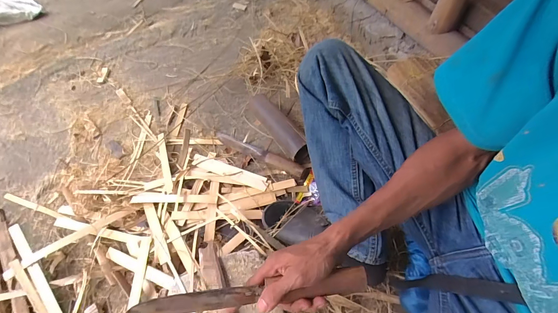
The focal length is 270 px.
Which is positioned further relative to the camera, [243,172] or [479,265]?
[243,172]

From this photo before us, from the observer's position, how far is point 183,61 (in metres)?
1.043

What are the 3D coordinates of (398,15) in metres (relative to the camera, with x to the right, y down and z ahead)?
(0.365, -0.431, 0.837)

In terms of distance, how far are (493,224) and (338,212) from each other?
0.285 meters

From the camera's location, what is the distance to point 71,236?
650 millimetres

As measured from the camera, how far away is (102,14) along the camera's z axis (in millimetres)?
1303

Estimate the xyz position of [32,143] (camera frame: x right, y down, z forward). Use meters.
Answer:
(-0.766, -0.040, 0.850)

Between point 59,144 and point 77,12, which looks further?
point 77,12

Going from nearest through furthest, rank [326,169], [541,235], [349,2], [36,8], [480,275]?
1. [541,235]
2. [480,275]
3. [326,169]
4. [349,2]
5. [36,8]

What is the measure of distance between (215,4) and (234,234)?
1.074 m

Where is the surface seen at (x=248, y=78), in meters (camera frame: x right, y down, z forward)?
(-0.105, -0.265, 0.930)

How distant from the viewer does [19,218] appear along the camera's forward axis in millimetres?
721

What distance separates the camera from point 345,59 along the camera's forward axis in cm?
46.2

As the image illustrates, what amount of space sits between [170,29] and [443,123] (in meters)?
1.051

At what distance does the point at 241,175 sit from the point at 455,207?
0.489 m

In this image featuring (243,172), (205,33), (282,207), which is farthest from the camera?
(205,33)

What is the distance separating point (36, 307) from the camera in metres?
0.584

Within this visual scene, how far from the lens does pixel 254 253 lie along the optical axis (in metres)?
0.566

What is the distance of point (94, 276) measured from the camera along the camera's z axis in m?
0.626

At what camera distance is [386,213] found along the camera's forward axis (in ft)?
1.194

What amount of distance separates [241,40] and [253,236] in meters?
0.770

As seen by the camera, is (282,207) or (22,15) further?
(22,15)

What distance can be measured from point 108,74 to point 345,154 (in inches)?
36.68
